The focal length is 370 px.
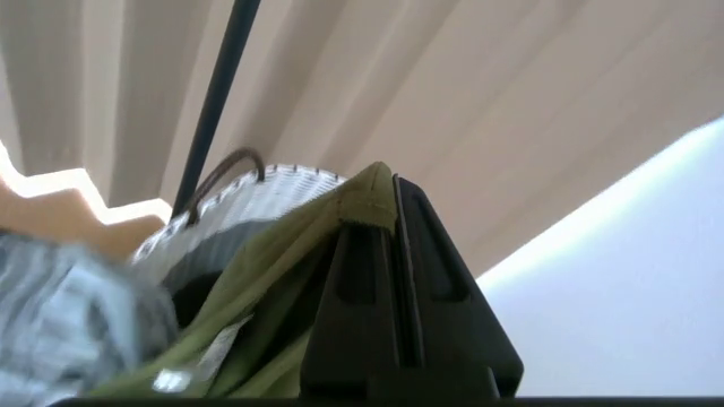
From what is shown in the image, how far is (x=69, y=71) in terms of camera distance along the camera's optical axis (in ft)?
2.108

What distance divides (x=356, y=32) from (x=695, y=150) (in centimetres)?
66.4

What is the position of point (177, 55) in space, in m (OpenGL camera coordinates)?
(-0.319, 0.262, -0.637)

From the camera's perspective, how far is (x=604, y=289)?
731 millimetres

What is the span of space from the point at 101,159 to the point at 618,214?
1.117 metres

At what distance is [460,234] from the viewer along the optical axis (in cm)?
96.2

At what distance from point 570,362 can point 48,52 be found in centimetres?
111.9

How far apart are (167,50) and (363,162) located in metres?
0.406

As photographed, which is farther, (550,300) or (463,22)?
(550,300)

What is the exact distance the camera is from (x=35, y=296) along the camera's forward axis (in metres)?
0.283

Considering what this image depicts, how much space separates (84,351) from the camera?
301mm

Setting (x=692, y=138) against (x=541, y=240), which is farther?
(x=541, y=240)

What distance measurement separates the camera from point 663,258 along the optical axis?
67.6 cm

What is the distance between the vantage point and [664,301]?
0.660 m

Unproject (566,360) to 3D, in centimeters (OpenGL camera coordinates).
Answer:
(42.4, -31.7, -74.8)

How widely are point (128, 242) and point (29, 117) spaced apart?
0.987 feet

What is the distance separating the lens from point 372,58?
0.659 metres

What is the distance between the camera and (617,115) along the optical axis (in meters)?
0.680

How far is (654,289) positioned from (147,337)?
2.673 feet

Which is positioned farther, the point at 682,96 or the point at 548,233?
the point at 548,233

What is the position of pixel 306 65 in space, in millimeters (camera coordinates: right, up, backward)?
(-95, 252, -658)
